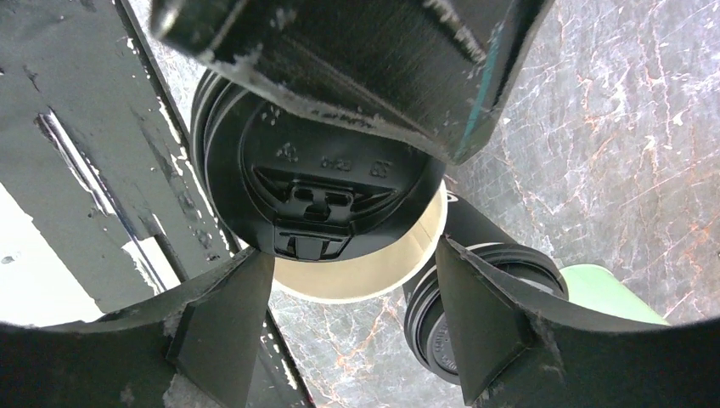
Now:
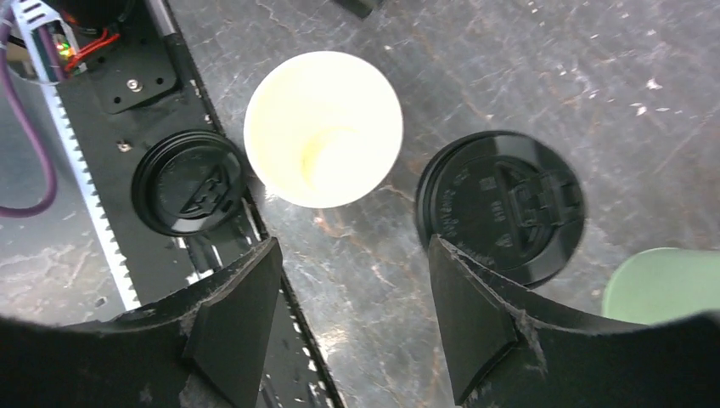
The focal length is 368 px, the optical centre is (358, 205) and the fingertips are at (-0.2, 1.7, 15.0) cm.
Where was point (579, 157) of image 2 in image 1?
[569, 181]
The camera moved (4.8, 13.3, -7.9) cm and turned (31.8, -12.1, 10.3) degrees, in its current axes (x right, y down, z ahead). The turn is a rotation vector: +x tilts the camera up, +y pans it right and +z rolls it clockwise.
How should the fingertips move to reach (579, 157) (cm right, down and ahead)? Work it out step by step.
Match in image 1: (569, 181)
Lens distortion: small
Without the rotation = (569, 181) rotated by (-31.8, 12.1, -10.3) degrees = (732, 355)
Shift in y = 355 - 157 = 198 px
Pixels from centre = 355 - 205 = 150 px
Depth = (focal length * move down - pixels from centre * move ahead) / shift = (368 * 13.3 - 150 * (-7.9)) / 198 = (4894.4 - (-1185)) / 198 = 6079.4 / 198 = 30.7 cm
Right of the camera: about 18.6 cm
Down from the camera: about -4.0 cm
Offset = (right, down, depth) - fingertips = (18.6, -4.0, 30.7) - (-0.2, 1.7, 15.0) = (18.8, -5.7, 15.7) cm
If I closed now, would that point be between the fingertips? no
